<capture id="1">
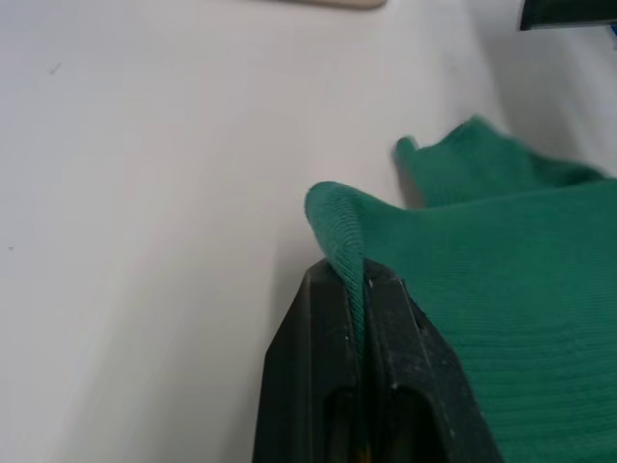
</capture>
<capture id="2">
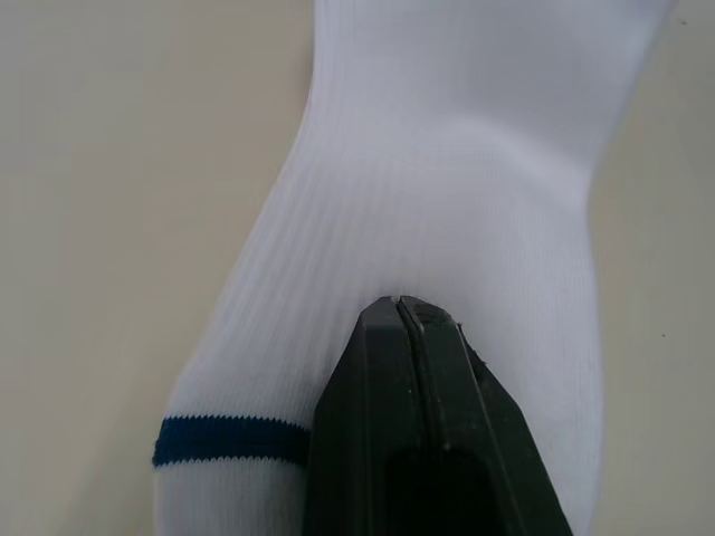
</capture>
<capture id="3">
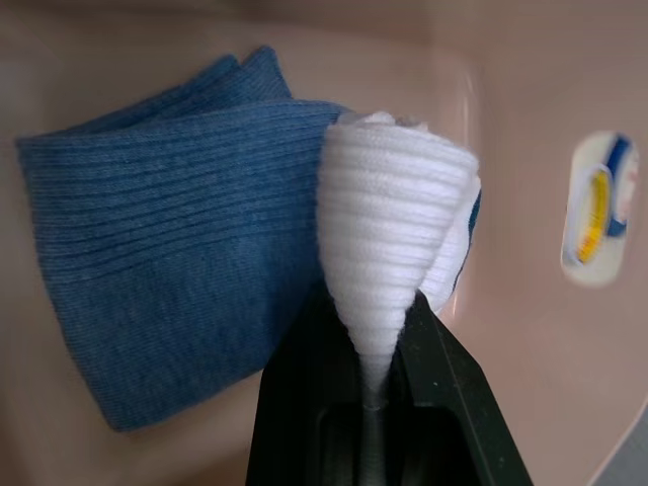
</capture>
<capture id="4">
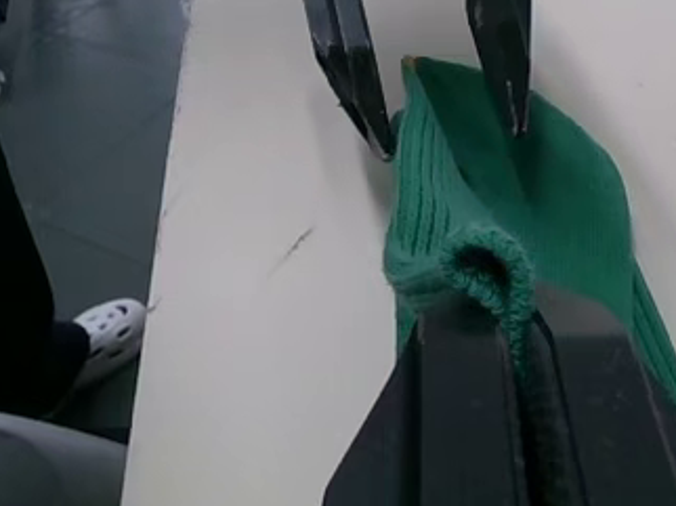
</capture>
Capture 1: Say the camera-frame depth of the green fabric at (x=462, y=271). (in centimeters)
11.1 centimeters
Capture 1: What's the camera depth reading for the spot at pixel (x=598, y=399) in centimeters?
8.9 centimeters
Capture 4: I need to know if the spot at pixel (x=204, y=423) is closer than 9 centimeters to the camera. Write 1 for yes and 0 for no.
0
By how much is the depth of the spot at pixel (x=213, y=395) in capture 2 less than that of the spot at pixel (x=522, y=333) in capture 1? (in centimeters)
2.4 centimeters
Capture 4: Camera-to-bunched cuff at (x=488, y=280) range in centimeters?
8.3 centimeters
